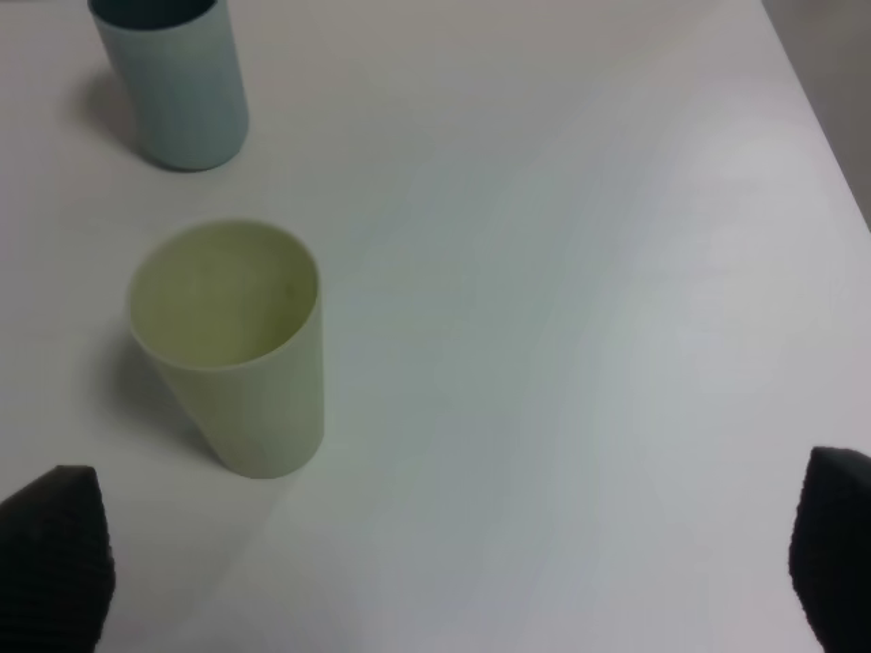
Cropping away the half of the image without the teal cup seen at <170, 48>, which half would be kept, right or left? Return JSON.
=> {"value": "left"}
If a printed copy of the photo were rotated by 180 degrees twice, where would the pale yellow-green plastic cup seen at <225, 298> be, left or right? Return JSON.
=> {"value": "left"}
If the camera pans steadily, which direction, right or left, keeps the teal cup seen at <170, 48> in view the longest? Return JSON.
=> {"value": "left"}
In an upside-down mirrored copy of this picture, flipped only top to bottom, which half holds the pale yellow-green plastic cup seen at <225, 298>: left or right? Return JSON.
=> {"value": "left"}
